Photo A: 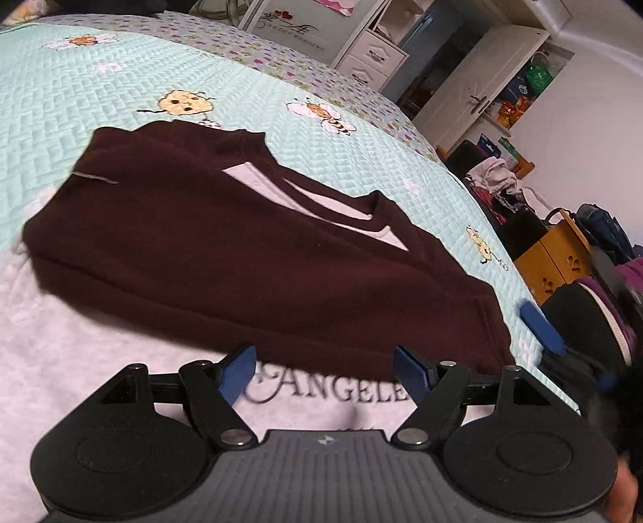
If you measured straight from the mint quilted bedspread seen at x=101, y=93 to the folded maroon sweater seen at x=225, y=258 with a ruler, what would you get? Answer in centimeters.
about 31.9 cm
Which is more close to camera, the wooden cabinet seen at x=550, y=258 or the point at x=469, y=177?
the wooden cabinet seen at x=550, y=258
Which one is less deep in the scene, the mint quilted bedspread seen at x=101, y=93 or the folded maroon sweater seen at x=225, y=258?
the folded maroon sweater
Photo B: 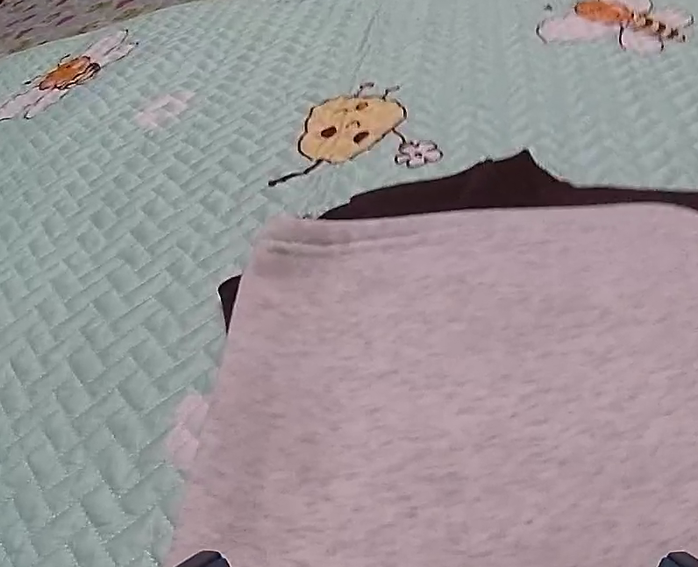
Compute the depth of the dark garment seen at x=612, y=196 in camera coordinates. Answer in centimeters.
about 35.1 cm
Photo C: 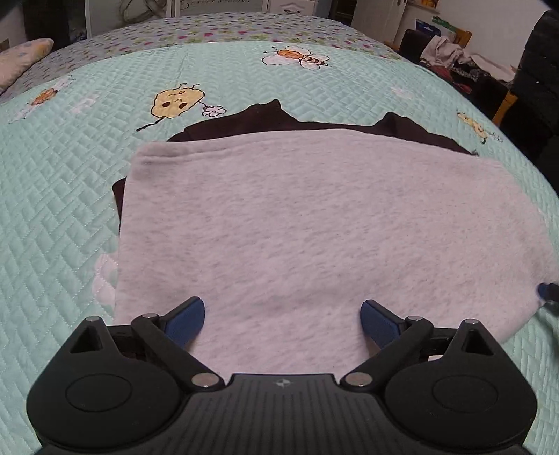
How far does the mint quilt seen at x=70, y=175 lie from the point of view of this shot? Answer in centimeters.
about 20.2 cm
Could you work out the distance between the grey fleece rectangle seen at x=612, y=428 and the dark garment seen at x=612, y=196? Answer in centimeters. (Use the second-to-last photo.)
about 17.0 cm
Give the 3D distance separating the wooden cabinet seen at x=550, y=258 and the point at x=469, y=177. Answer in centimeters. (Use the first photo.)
about 75.4 cm
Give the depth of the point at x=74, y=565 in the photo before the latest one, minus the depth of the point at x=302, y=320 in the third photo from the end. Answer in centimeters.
5.9 cm
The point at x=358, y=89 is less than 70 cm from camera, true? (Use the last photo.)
yep
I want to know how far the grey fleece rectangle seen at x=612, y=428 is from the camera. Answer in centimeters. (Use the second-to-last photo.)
about 22.8 cm
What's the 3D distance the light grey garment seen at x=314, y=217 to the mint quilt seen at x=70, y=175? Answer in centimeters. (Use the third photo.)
about 25.4 cm
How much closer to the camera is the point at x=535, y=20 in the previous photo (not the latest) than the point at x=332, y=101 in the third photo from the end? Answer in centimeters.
13.1 cm
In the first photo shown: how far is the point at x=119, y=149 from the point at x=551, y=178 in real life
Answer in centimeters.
about 222.4 cm
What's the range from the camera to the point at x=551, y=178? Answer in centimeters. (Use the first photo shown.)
about 151.3 cm
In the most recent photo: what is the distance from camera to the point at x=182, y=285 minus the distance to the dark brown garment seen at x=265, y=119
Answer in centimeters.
about -10.2 cm
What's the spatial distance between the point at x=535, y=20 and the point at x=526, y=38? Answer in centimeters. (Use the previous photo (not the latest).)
about 4.7 cm
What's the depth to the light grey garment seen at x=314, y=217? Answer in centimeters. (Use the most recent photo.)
about 17.8 cm
